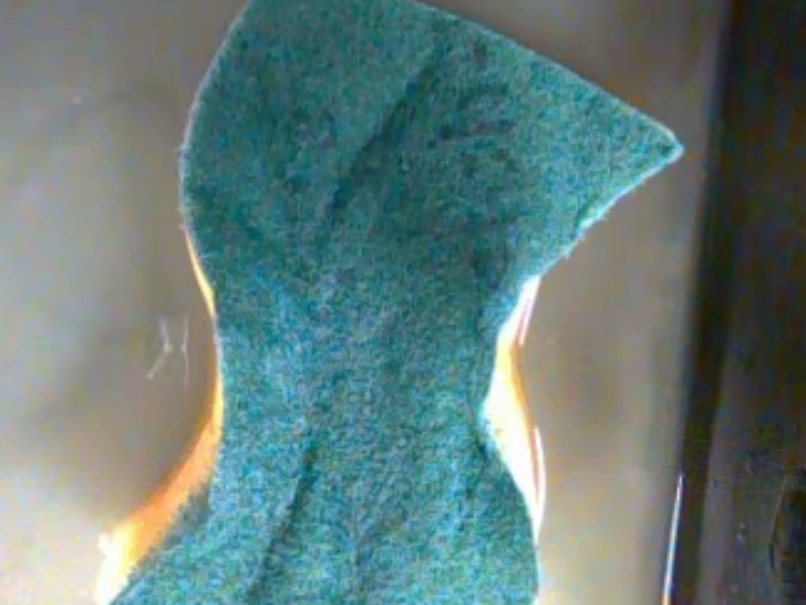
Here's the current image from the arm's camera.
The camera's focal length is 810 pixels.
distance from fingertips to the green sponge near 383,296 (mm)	39
